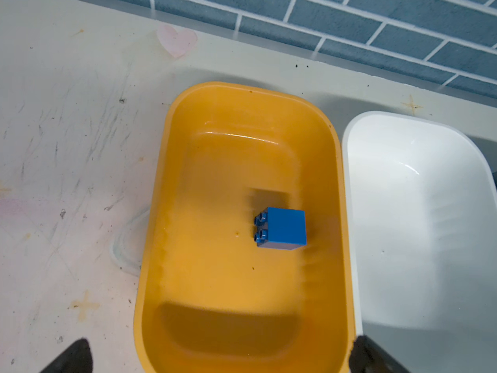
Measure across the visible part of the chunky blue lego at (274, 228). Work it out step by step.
Real size ≈ 4.7 cm
Edges: (256, 228), (305, 228)
Apparent size = 305 - 256 = 49 px
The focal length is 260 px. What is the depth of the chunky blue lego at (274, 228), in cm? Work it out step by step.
Distance = focal length · real size / apparent size = 260 · 4.7 / 49 = 24.9 cm
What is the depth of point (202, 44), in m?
0.35
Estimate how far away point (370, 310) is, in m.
0.27
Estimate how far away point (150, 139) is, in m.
0.30
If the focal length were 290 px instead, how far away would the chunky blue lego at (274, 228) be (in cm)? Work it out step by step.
Distance = focal length · real size / apparent size = 290 · 4.7 / 49 = 27.8 cm
